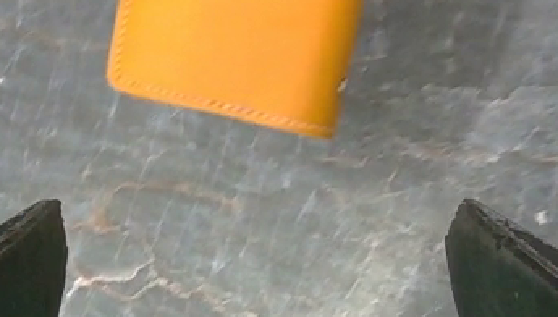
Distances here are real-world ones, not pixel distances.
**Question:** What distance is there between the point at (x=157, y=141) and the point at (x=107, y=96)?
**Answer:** The distance is about 1.5 inches.

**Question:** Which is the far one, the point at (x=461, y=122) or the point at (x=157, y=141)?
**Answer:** I think the point at (x=157, y=141).

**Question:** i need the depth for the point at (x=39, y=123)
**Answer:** I'd say 13.2 inches.

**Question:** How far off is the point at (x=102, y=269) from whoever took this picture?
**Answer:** I'd estimate 11.7 inches.

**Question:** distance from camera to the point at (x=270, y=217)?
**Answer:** Looks like 10.6 inches.

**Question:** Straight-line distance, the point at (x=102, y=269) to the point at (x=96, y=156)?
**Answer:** Approximately 2.0 inches.

